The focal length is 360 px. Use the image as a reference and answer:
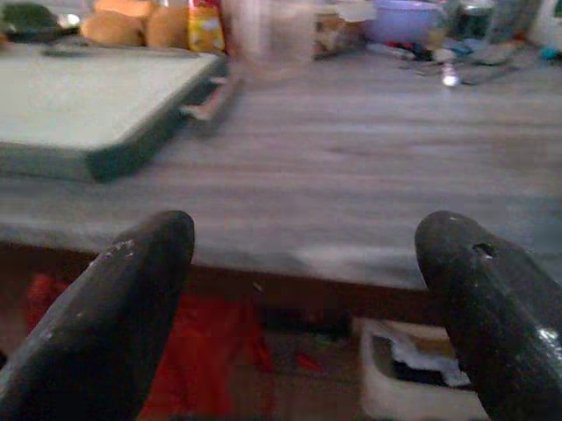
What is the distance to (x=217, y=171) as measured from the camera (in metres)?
0.256

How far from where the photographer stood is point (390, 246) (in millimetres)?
197

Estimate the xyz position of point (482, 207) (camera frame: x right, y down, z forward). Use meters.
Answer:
(0.128, -0.002, 0.232)

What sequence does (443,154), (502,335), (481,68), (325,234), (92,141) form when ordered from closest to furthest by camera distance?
(502,335) → (325,234) → (92,141) → (443,154) → (481,68)

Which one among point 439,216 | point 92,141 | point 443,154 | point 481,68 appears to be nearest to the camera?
point 439,216

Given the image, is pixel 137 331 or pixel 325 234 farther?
pixel 325 234

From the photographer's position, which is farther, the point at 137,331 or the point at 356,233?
the point at 356,233

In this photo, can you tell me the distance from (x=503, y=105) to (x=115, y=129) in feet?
1.311

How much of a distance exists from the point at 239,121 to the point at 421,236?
0.863 ft

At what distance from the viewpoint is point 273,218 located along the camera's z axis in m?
0.213

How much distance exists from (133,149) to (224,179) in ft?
0.228

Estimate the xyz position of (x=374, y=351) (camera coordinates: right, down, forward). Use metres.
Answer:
(0.169, 0.268, 0.681)

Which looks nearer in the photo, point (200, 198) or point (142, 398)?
point (142, 398)

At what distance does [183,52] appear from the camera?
44.9 cm

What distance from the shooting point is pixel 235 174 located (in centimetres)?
25.3

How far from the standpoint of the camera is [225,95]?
1.201 ft

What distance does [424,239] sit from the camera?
0.320ft

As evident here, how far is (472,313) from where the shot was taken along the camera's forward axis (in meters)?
0.072

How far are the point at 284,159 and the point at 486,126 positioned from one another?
0.212 metres

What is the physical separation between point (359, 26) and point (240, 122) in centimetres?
33.5

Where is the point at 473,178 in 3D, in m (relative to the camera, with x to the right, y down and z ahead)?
(0.139, -0.024, 0.263)

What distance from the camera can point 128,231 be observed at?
0.260 feet

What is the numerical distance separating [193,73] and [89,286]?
1.214 feet
